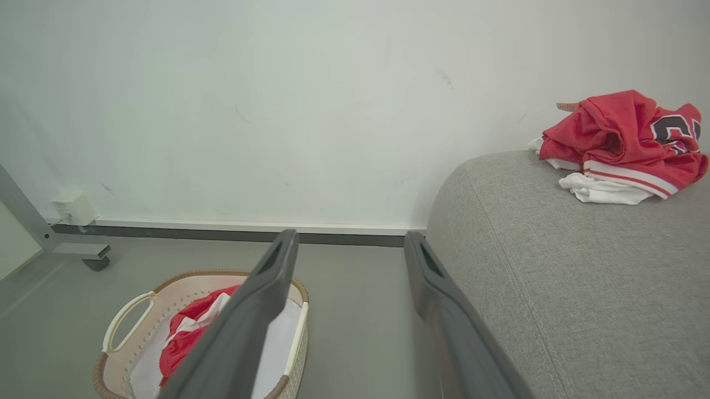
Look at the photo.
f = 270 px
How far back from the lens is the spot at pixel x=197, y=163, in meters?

0.676

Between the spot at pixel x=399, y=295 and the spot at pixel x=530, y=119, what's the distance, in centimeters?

46.4

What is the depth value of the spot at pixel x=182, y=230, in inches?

32.0

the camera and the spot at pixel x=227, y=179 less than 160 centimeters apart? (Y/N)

Y

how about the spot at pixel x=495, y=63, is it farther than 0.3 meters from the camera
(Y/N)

Y

